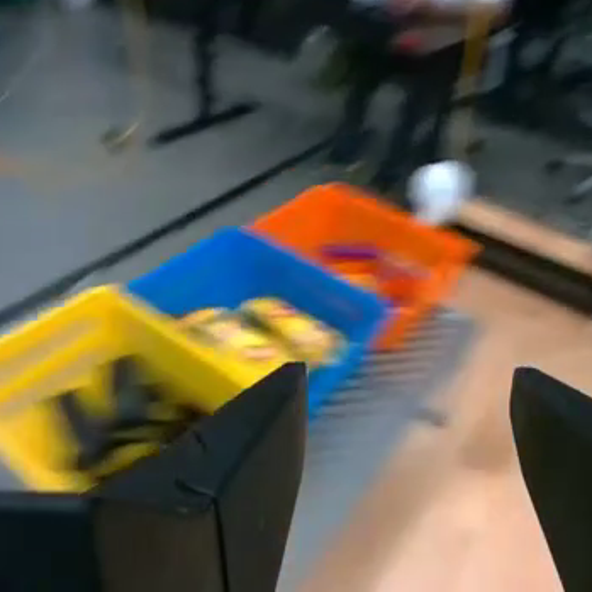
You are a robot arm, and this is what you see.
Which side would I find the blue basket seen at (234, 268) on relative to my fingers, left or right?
left
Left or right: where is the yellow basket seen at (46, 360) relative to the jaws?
left
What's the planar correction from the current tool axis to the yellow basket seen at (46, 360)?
22.3 cm left and 11.9 cm down
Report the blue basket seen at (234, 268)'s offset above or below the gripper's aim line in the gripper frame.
9.4 cm down
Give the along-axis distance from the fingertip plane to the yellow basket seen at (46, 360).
~24.0 cm
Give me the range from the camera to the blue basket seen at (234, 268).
~49.0 cm
